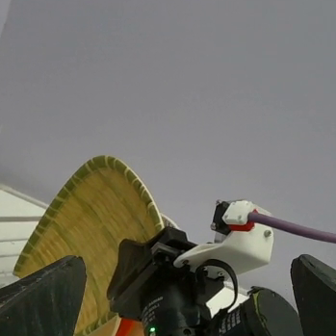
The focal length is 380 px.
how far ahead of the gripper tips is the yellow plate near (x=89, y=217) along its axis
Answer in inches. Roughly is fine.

8 inches

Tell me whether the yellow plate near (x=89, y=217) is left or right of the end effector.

Left

